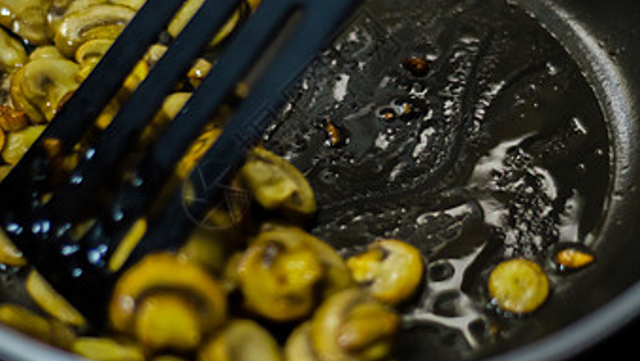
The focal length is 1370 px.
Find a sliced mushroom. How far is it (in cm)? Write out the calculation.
Pixel: (167, 303)
Edge pixels: (112, 297), (225, 307)
Size in the image = √((225 − 112)² + (307 − 297)²) = 113 px
True size ≈ 3.0 cm
Distance from the camera = focal length × true size / size in the image = 1370 × 3.0 / 113 = 36.4 cm
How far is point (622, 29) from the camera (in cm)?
47.8
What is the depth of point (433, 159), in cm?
43.5
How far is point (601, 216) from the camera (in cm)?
42.8
